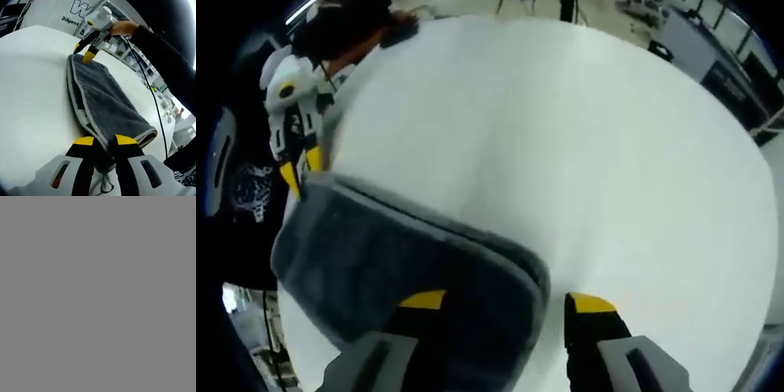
please estimate depth for the towel at x=106, y=102
[cm] Say it as you would aloud.
Answer:
sixteen centimetres
For this image, determine the depth of the spot at x=64, y=127. [cm] Say it as you would aloud.
Answer:
twelve centimetres
Tell me if the spot at x=89, y=90 is farther away than the spot at x=131, y=66. (Y/N)
Answer:
N
Tell me the distance from the camera to the spot at x=131, y=86. [cm] Say it as you would aloud.
Answer:
fifty-two centimetres
Which is closest to the camera between the spot at x=43, y=110 and the spot at x=140, y=60?
Answer:
the spot at x=43, y=110
What's the distance between the towel at x=106, y=102 and the spot at x=131, y=66, in cm? Say it as you would aloud.
Answer:
three hundred twenty-seven centimetres
what is distance between the spot at x=62, y=67 and the spot at x=140, y=60
[cm] Say it as you would aloud.
Answer:
four hundred four centimetres
Where along the depth axis is the spot at x=62, y=67, counting from the camera, in cm? Say it as you would aloud.
Answer:
twenty-three centimetres
